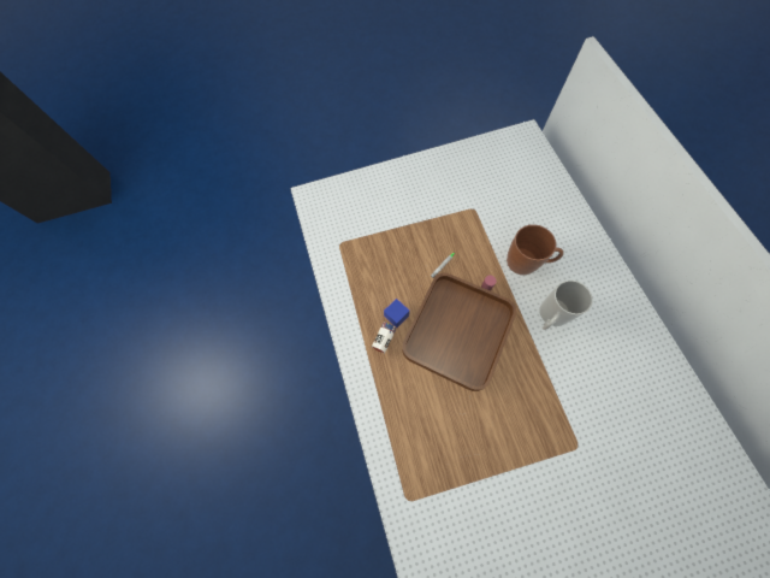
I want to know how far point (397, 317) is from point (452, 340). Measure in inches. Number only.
5.4
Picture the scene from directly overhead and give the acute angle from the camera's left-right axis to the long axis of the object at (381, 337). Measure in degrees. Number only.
65
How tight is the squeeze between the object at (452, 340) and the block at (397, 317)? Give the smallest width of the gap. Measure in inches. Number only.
0.6
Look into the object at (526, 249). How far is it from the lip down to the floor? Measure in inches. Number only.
3.8
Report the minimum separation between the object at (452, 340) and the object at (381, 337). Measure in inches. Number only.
1.1
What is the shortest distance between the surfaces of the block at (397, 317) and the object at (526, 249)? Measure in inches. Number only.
10.5
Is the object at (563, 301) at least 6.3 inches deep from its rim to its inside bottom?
no
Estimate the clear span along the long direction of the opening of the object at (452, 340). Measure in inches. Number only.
8.2
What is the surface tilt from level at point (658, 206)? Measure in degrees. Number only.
90
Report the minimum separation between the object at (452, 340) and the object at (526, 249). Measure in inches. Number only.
3.1
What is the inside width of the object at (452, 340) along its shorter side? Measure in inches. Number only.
7.4
